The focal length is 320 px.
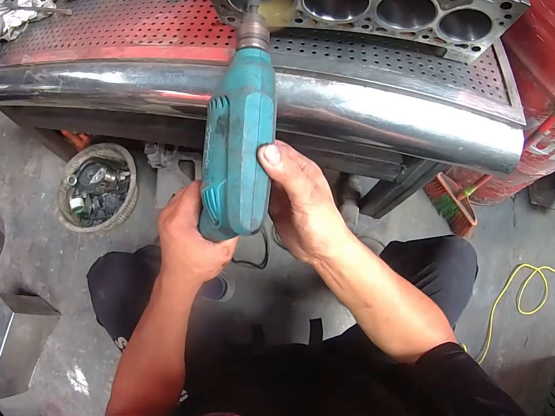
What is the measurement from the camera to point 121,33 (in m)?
0.38

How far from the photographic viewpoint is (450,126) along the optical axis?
0.35m

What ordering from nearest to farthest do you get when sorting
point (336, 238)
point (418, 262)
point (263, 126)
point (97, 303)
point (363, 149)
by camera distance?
1. point (263, 126)
2. point (336, 238)
3. point (97, 303)
4. point (418, 262)
5. point (363, 149)

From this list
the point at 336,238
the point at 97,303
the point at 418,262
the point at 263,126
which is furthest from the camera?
the point at 418,262

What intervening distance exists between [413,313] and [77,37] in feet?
2.06

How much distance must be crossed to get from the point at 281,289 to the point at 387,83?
0.71 m

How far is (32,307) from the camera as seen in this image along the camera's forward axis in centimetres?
74.3

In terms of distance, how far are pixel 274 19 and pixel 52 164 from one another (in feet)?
3.69

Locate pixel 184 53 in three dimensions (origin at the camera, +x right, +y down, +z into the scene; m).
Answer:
(-0.114, -0.196, 0.352)

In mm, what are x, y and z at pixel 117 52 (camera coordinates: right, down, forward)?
(-217, -216, 358)

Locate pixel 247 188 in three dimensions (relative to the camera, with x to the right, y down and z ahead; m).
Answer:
(-0.023, -0.015, 0.247)

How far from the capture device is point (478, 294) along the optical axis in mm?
868

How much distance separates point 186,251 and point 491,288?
1032 millimetres

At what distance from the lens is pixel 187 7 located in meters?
0.40

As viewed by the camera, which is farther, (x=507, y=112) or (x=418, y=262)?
(x=418, y=262)

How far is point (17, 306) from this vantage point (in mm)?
670

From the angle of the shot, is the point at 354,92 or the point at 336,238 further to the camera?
the point at 354,92

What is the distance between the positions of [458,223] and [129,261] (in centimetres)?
93.3

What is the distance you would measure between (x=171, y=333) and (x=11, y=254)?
1.03m

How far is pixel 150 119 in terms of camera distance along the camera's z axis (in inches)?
24.09

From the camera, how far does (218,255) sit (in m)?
0.31

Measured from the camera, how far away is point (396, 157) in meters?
0.59

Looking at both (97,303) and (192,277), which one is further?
(97,303)
